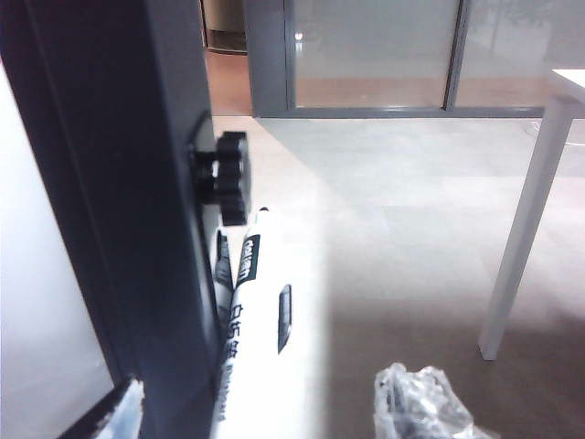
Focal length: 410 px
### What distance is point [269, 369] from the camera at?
About 0.4 feet

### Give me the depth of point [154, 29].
About 0.2 feet

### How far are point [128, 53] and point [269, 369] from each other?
About 0.3 feet

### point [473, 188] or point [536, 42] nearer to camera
Point [473, 188]

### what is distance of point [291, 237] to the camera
About 5.2 feet

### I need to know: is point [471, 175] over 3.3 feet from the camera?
Yes

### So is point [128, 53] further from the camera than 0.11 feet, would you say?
Yes

